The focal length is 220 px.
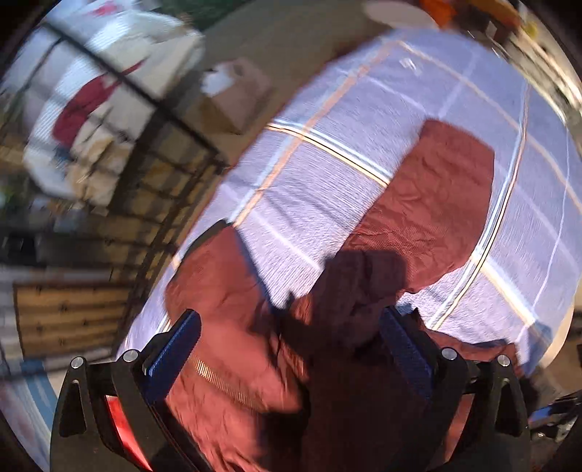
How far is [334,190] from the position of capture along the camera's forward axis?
0.768 feet

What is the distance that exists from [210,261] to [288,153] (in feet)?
0.536

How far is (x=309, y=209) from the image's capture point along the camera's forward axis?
242 millimetres

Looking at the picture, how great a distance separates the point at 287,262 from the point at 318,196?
0.080 metres

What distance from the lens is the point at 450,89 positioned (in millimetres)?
190

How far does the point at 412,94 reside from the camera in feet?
0.712

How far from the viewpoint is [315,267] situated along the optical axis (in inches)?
9.09

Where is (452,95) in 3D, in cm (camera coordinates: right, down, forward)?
(21.8, -19.9, 18.6)

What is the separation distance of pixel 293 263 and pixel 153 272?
0.867m

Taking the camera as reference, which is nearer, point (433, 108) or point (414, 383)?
point (414, 383)

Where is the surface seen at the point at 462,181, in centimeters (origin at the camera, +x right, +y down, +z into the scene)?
(17.3, -6.2, 16.7)

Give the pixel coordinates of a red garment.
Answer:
(120, 428)

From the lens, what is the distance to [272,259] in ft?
0.822

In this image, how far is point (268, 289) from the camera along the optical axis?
9.75 inches

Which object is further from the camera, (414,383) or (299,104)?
(299,104)

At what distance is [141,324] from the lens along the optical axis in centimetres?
33.1

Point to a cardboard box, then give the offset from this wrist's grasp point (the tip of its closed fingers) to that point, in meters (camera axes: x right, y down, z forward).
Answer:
[232, 101], offset (-0.205, -0.549, 0.535)

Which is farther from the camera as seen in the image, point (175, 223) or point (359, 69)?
point (175, 223)

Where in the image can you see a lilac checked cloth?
(327, 182)

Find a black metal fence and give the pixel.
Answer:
[163,152]

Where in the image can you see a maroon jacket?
(429, 203)

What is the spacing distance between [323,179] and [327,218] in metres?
0.045
